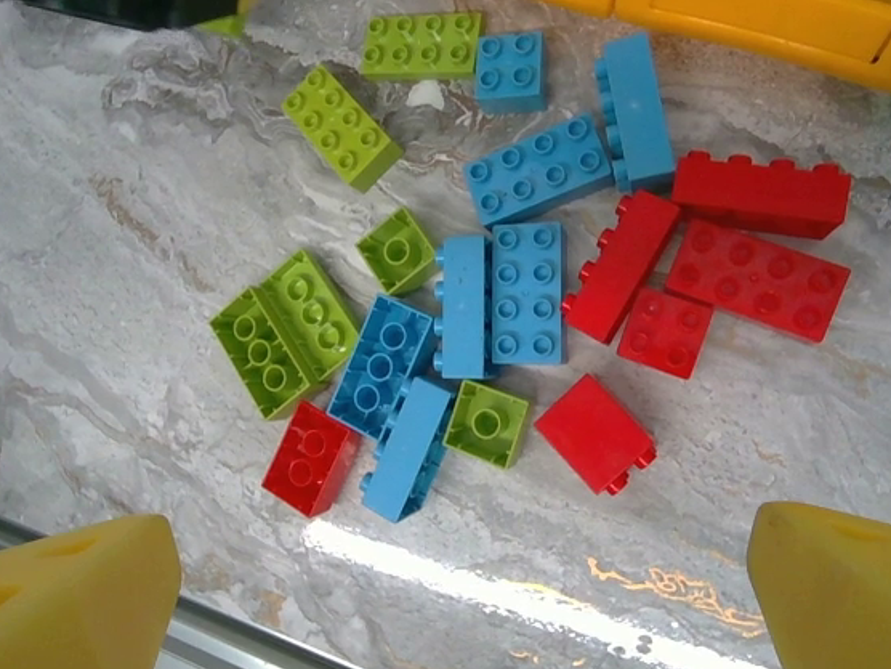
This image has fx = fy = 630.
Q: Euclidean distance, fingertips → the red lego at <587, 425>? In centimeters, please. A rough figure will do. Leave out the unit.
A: 17
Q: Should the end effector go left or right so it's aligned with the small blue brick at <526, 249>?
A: right
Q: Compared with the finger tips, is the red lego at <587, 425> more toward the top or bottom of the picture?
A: top
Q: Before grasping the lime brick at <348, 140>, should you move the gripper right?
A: no
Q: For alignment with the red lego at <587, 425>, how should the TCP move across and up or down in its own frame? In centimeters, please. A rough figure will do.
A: right 5; down 8
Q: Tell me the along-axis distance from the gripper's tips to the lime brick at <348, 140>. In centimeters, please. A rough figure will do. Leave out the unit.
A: 26
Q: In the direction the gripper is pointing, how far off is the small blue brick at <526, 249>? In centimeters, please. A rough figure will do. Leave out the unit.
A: 20
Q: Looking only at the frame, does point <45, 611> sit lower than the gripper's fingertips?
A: yes
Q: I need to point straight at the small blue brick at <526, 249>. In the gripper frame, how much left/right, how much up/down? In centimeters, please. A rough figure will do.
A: right 3; down 3
